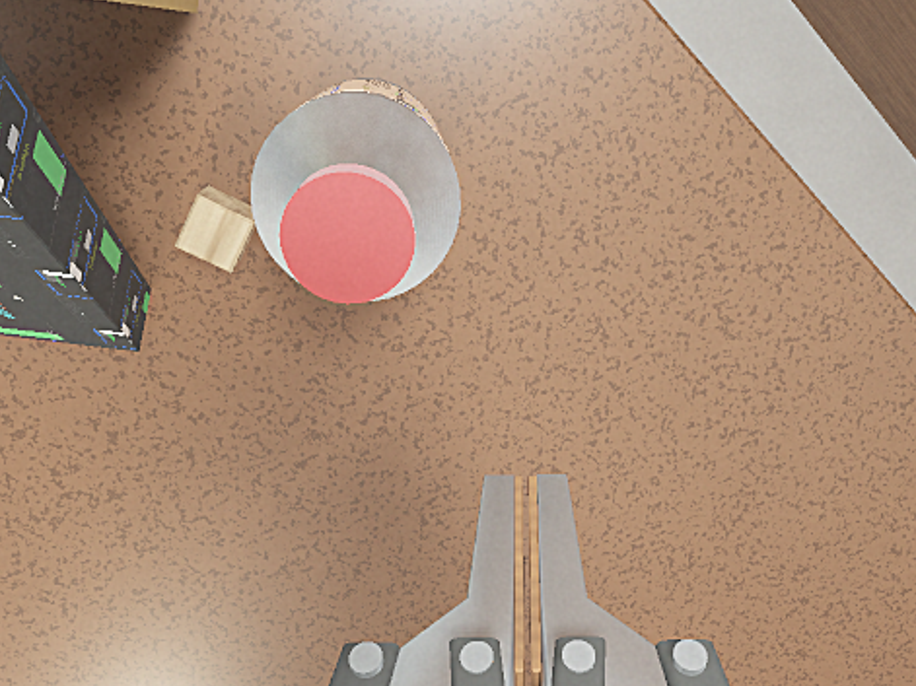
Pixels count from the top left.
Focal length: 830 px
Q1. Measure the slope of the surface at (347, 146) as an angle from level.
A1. 63°

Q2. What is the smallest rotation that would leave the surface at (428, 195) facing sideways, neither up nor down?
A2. 27°

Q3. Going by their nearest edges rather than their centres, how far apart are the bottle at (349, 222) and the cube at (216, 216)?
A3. 2.0 centimeters

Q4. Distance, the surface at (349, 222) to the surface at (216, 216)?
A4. 14.4 centimeters

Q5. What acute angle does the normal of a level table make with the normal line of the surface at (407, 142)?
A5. 63°

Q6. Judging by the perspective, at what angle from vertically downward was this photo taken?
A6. 20°

